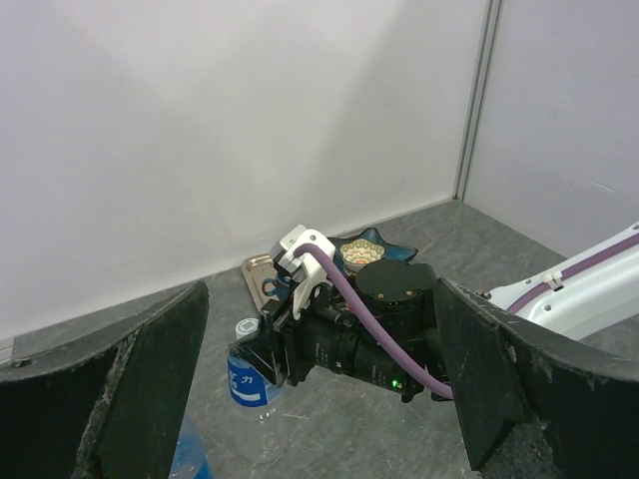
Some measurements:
When the surface at x=393, y=199 and the surface at x=164, y=190 are compared by camera distance, the farther is the surface at x=393, y=199.
Relative to the camera, the surface at x=310, y=275 sits at a depth of 33.9 centimeters.
Out of the surface at x=153, y=146 and the surface at x=283, y=373, the one further from the camera is the surface at x=153, y=146.
